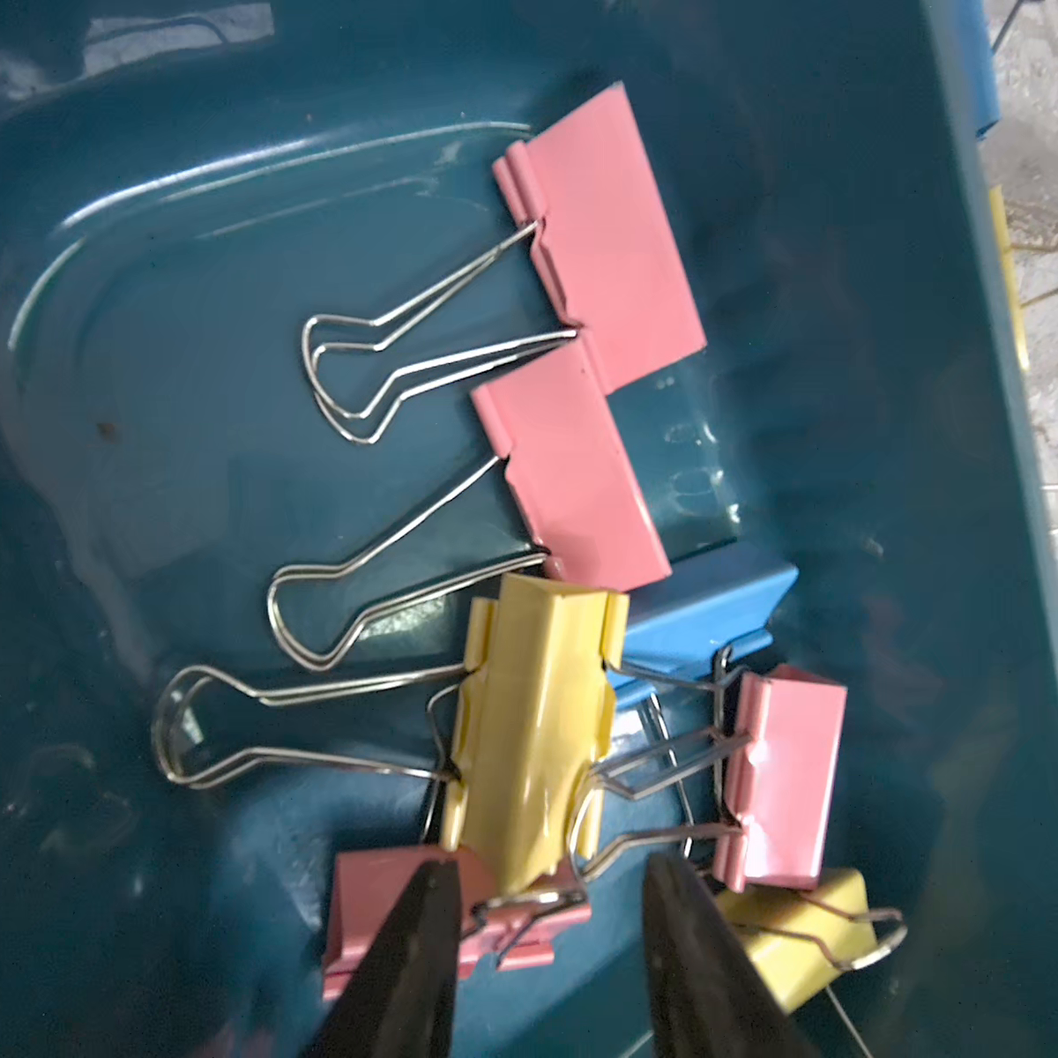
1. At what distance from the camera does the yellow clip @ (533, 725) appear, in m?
Roughly 0.108 meters.
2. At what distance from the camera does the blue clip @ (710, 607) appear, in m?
Roughly 0.136 meters.
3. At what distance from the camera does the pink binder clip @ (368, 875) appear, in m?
Roughly 0.116 meters.
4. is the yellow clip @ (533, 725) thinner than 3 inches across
Yes.
